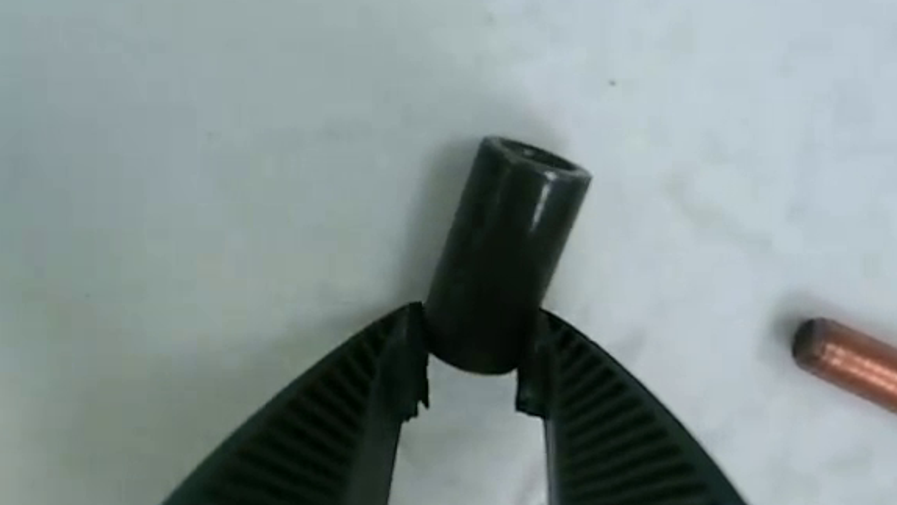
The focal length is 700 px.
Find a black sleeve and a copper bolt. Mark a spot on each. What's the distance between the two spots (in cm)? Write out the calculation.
Black sleeve: at (507, 252), depth ≈ 11.8 cm
Copper bolt: at (886, 380), depth ≈ 12.9 cm
Gap in the image plane ≈ 7.4 cm
Depth gap = 12.9 − 11.8 = 1.1 cm
Straight-line distance = √(gap in the image plane² + depth gap²) = √(7.4² + 1.1²) = 7.5 cm
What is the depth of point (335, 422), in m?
0.101
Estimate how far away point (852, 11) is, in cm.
12.4
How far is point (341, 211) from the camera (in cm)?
13.5
